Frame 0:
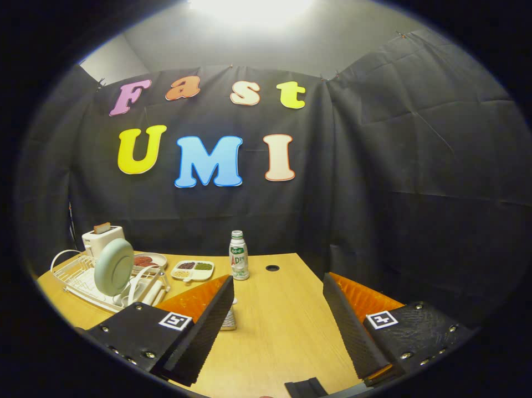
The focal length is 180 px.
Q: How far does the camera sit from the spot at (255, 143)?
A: 96.3 cm
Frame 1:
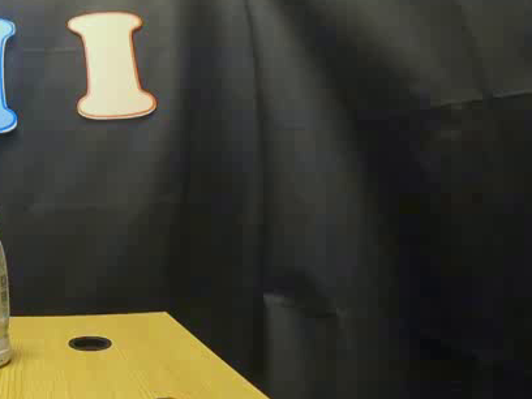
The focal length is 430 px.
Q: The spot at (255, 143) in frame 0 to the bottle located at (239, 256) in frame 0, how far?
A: 69.8 cm
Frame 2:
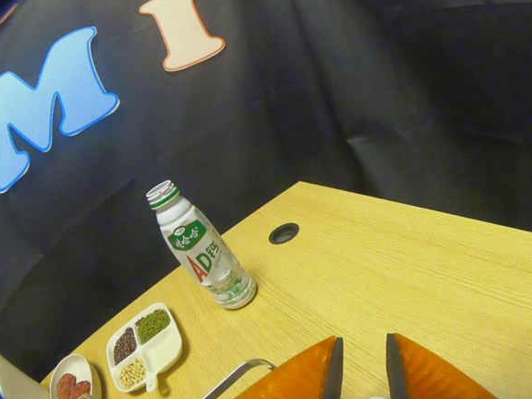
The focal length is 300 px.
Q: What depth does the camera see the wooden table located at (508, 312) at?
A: 19.0 cm
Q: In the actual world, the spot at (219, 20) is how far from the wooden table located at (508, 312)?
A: 91.7 cm
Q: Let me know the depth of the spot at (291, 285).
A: 39.1 cm
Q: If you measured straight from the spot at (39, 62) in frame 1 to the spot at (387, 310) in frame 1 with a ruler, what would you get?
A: 85.0 cm
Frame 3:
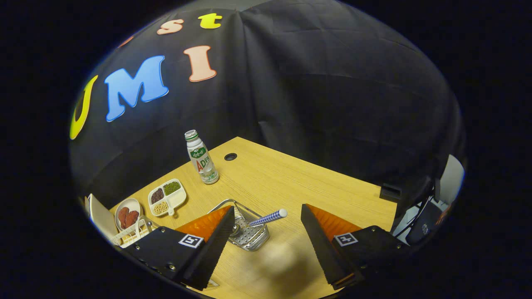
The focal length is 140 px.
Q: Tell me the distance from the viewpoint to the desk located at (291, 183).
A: 40.4 cm
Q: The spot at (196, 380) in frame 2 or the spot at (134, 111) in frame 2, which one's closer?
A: The spot at (196, 380) in frame 2
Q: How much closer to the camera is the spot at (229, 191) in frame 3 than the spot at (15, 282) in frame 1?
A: 28.9 cm
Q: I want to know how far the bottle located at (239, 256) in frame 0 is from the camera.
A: 56.2 cm
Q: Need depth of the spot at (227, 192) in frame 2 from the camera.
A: 76.6 cm
